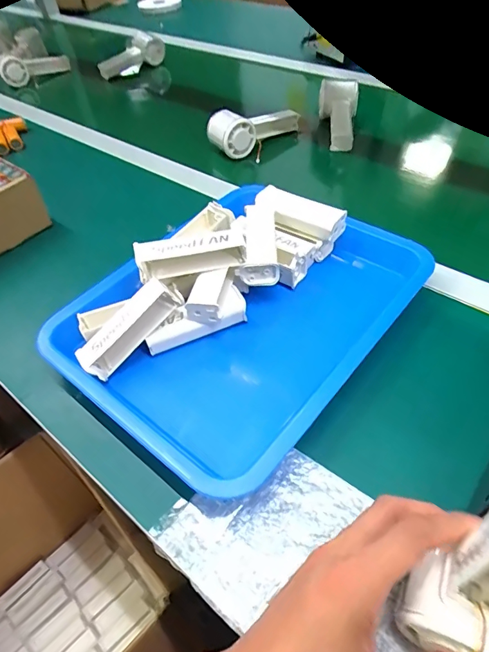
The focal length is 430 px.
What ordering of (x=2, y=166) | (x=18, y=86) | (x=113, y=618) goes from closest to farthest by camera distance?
(x=2, y=166) → (x=113, y=618) → (x=18, y=86)

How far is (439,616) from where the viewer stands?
22.4 centimetres

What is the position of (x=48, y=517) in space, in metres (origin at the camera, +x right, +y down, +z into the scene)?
(-0.380, 0.371, 0.838)

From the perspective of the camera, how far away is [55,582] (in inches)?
35.01

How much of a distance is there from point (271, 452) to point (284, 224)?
28.1cm

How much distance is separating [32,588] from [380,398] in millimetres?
880

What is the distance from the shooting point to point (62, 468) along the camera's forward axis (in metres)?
0.794

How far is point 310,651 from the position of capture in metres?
0.211

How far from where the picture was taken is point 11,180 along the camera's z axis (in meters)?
0.540

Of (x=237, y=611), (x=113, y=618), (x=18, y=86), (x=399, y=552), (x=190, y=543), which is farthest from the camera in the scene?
(x=18, y=86)

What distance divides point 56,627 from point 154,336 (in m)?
0.787

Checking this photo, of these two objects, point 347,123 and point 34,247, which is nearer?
point 34,247

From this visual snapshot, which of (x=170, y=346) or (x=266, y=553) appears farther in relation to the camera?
(x=170, y=346)

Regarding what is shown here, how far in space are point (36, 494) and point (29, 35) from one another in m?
1.200

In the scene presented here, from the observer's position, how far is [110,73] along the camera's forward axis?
107.0 centimetres

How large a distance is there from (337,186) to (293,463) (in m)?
1.063

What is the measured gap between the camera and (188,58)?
125.4 cm

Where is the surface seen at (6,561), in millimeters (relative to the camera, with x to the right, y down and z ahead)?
(-449, 444, 816)

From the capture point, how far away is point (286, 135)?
743 mm

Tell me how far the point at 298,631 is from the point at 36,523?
771 millimetres

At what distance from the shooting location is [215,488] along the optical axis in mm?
300

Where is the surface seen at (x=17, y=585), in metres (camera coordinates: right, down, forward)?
(-0.464, 0.530, 0.882)

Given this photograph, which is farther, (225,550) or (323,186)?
(323,186)
